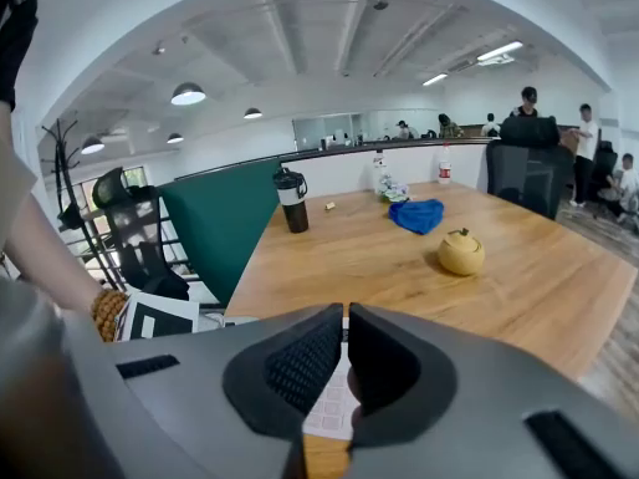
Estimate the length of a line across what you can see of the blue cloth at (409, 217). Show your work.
Real size ≈ 17.8 cm
Opposite edges: (389, 218), (443, 216)
Apparent size = √((443 − 389)² + (218 − 216)²) = 54 px
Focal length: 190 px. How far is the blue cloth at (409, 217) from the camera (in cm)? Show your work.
Distance from the camera = focal length × real size ÷ apparent size = 190 × 17.8 ÷ 54 = 62.6 cm
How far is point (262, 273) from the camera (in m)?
0.43
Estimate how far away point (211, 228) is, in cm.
92.9
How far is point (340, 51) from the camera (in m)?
3.82
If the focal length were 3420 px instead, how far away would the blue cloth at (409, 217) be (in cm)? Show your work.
Distance from the camera = focal length × real size ÷ apparent size = 3420 × 17.8 ÷ 54 = 1127.3 cm
